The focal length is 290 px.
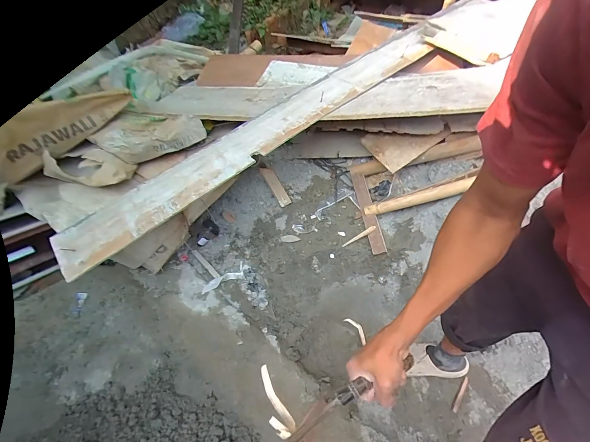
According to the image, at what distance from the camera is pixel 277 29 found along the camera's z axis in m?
2.025

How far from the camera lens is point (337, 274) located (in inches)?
49.40

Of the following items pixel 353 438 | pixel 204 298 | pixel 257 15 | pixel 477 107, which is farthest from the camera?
pixel 257 15

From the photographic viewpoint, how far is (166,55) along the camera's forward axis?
1.804 metres

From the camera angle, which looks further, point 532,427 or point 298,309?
point 298,309

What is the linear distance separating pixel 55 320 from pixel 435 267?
1.298 meters

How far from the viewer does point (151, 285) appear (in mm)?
1139

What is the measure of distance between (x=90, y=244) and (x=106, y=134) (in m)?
0.457

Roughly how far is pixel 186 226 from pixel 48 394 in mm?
744

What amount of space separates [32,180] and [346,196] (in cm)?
125.7

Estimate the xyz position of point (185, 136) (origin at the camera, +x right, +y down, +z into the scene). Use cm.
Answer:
(-43.8, -33.7, 116.1)

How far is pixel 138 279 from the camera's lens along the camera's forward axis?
115.7 cm

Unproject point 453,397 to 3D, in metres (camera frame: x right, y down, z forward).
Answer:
(0.538, 0.600, 0.988)

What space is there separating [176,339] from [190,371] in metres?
0.121

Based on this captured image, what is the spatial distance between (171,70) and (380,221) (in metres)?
1.547

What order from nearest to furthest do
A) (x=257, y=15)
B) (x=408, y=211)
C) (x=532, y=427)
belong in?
(x=532, y=427), (x=408, y=211), (x=257, y=15)

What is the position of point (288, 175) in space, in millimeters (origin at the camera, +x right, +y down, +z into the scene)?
(-34, -224, 1438)

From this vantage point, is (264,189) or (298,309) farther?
(264,189)

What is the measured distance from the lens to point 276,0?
6.695 feet

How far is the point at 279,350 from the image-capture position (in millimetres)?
1026

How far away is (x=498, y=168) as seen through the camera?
0.316 meters

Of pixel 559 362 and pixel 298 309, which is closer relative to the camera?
pixel 559 362

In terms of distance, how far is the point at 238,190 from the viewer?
1.392 m
